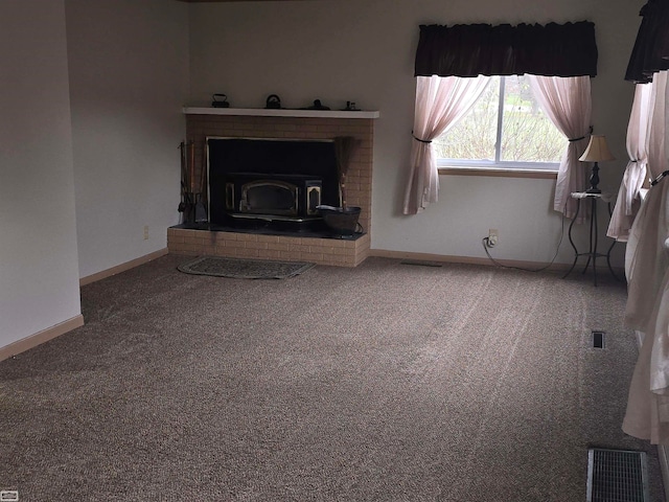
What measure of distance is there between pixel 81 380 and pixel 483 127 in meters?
4.16

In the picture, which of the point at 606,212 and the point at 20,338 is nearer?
the point at 20,338

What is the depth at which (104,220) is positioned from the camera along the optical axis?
5.85 m

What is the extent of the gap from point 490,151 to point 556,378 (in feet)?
10.2

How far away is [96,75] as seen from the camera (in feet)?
18.4

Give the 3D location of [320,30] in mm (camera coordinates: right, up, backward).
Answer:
(-125, 1953, -6582)

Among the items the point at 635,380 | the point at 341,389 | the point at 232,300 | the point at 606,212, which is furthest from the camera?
the point at 606,212

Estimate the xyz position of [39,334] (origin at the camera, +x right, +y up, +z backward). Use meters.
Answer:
(-1.67, -0.47, -4.19)

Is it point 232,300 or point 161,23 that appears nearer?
point 232,300

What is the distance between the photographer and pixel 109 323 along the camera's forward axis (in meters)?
4.61

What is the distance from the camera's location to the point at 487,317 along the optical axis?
4.90 meters

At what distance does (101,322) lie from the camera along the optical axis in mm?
4637

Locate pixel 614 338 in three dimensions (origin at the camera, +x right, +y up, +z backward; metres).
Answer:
(1.69, -0.53, -4.49)

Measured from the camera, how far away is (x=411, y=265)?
6480mm

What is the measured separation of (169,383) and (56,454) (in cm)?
81

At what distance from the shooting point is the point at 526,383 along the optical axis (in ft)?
12.2

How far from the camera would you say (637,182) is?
17.1ft

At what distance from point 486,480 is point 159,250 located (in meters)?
4.57

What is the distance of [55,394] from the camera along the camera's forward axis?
11.4ft

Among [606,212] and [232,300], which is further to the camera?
[606,212]

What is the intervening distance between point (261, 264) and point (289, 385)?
282 cm

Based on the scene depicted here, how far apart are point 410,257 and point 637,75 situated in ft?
9.38

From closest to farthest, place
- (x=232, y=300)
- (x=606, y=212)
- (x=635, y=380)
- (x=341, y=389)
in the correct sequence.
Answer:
(x=635, y=380), (x=341, y=389), (x=232, y=300), (x=606, y=212)
